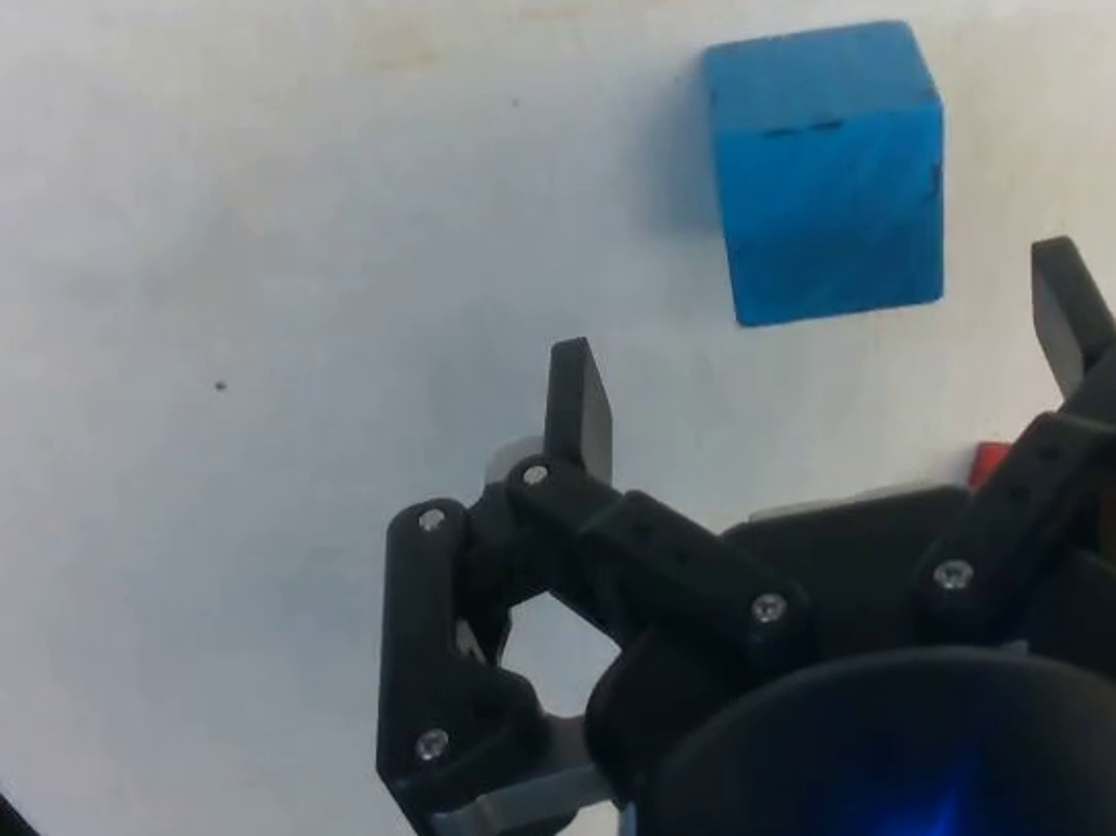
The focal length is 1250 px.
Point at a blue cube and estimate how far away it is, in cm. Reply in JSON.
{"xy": [829, 138], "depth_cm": 26.1}
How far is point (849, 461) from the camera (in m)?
0.383
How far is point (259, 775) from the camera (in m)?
0.480
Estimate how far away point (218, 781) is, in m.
0.483
